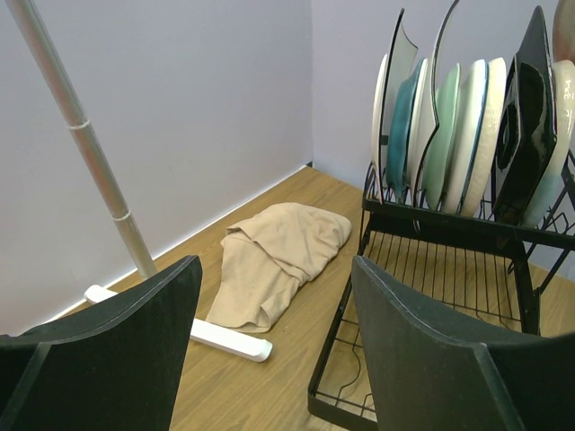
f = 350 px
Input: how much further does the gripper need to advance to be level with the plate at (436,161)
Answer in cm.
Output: around 23 cm
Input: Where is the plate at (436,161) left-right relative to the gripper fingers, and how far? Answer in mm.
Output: right 173 mm
